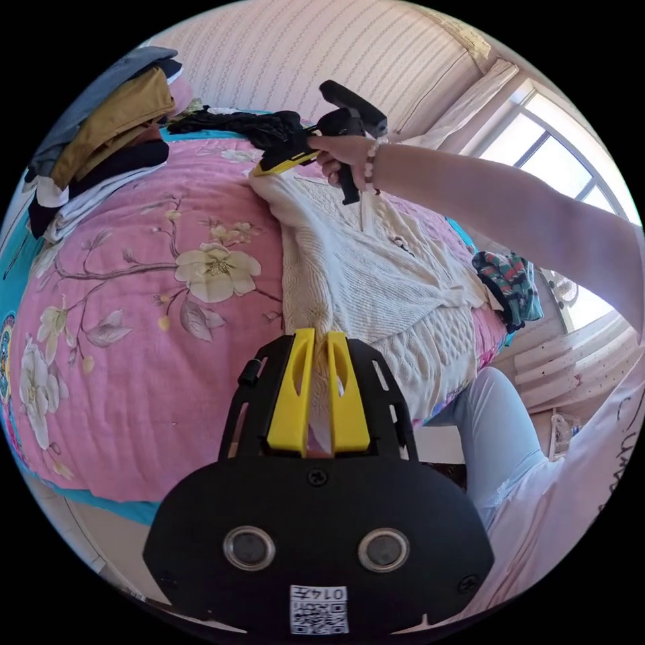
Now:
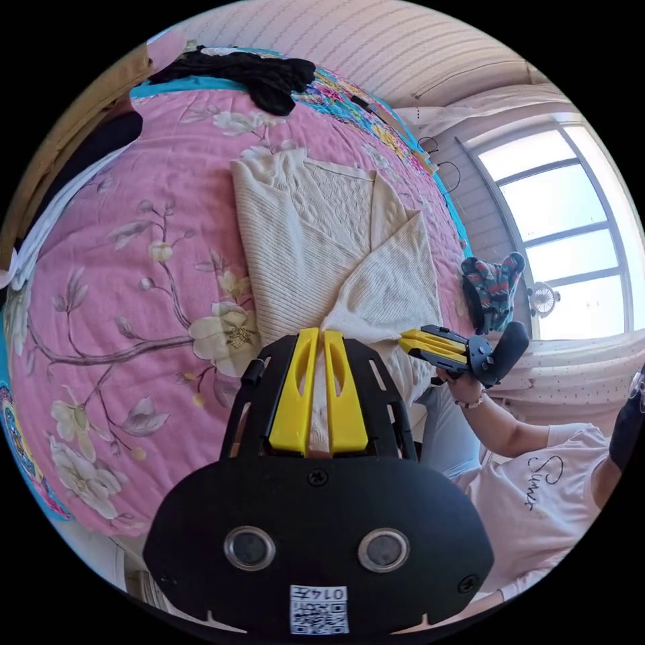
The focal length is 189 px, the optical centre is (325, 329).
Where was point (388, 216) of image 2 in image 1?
[379, 213]
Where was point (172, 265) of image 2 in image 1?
[177, 221]
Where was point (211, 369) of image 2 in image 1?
[184, 291]
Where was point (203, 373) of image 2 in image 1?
[176, 294]
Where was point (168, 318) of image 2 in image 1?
[164, 249]
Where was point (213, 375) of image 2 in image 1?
[184, 297]
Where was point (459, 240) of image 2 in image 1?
[464, 245]
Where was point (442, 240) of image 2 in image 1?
[445, 242]
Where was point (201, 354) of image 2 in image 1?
[180, 277]
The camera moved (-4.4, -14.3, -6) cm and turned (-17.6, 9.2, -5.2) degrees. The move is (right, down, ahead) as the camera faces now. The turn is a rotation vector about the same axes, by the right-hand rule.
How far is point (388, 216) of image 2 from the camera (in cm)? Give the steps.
Match in image 1: (379, 213)
Lens distortion: too large to triangulate
Depth by eye ≈ 40.6 cm
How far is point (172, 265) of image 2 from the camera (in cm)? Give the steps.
Match in image 1: (177, 221)
Lens distortion: too large to triangulate
Depth by eye ≈ 15.8 cm
